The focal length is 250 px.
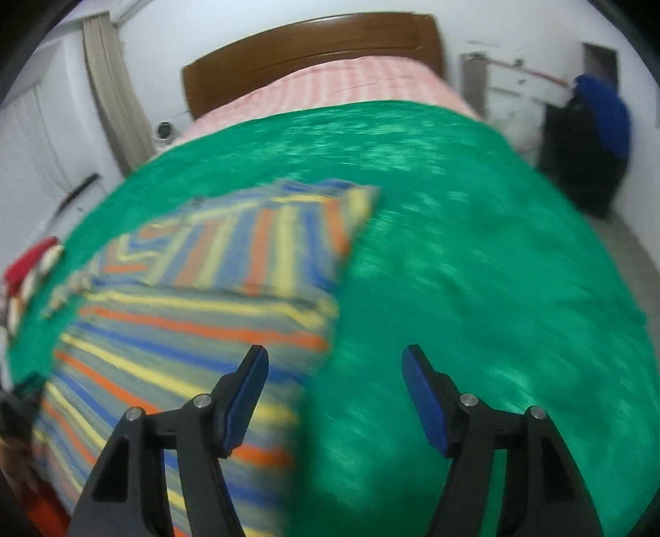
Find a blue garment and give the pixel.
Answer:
(606,111)

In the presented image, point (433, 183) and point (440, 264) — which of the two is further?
point (433, 183)

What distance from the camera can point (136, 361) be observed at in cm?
16.5

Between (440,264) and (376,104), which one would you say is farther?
(376,104)

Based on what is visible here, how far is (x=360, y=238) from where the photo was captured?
0.752ft

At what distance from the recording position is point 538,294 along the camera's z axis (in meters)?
0.154

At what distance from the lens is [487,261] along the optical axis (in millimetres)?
186

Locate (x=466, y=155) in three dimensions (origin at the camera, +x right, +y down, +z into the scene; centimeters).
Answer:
(20.4, -19.5, 31.8)

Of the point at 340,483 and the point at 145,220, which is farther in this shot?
the point at 145,220

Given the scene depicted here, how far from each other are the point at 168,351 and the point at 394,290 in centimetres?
18.7

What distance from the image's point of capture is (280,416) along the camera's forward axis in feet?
0.426

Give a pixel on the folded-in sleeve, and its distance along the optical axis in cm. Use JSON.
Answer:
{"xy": [264, 244], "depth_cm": 24.5}

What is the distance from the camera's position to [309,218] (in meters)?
0.261

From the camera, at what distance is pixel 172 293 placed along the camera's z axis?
218mm

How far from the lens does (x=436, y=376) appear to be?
0.086 metres

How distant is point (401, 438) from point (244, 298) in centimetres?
15.5

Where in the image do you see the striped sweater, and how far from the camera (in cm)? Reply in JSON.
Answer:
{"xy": [185, 330], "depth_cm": 18.4}

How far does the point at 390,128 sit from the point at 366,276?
0.419 meters

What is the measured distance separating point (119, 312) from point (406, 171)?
0.394 m

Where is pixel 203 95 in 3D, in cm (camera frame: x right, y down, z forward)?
(-96.2, -137.6, 131.4)
